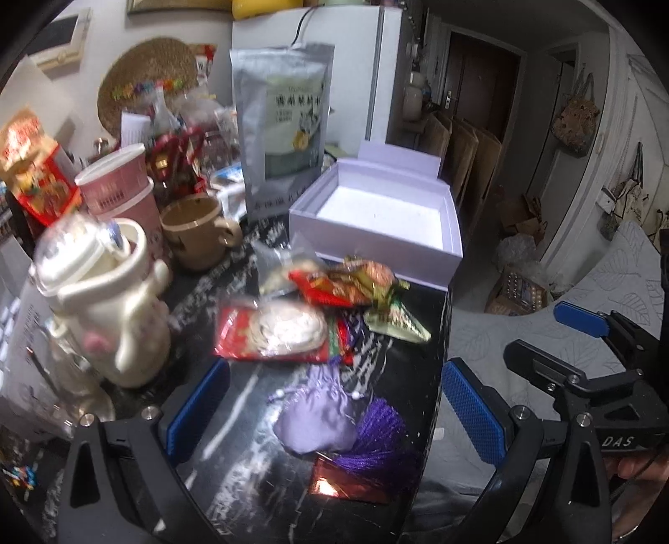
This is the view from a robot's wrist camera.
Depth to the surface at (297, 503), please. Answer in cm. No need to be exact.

14cm

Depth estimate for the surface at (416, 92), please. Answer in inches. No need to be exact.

40in

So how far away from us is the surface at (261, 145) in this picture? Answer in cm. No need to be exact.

32cm

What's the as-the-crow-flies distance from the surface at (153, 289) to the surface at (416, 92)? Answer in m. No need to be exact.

1.43m

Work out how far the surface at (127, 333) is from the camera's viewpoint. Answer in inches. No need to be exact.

6in

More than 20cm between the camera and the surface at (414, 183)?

yes

